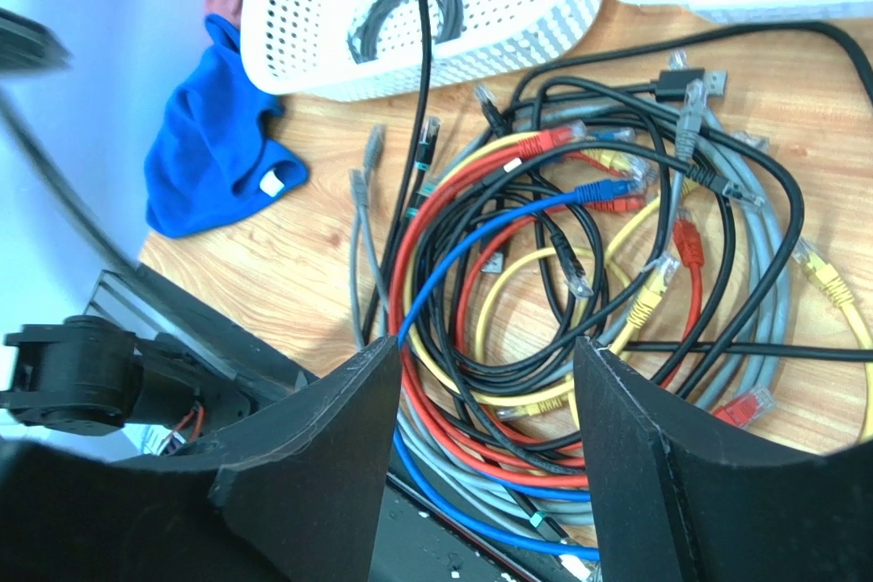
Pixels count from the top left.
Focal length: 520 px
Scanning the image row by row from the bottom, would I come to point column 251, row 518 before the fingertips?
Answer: Yes.
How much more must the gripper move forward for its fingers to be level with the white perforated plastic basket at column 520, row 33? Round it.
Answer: Approx. 10 in.
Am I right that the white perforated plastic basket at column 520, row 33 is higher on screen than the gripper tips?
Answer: Yes.
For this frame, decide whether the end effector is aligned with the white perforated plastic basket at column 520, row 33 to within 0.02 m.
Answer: no
